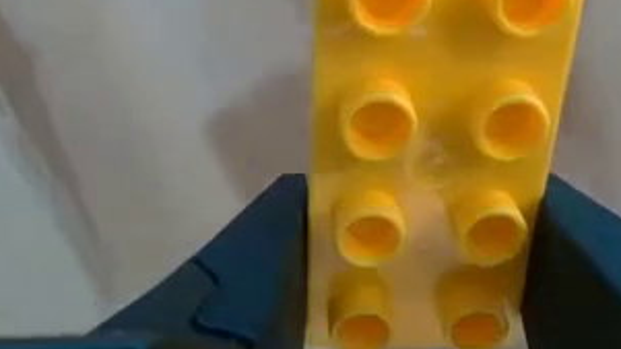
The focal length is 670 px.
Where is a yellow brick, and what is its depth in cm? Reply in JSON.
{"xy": [452, 104], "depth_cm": 8.0}
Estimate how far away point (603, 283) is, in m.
0.069
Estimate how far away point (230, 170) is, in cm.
17.4
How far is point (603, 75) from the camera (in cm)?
15.8
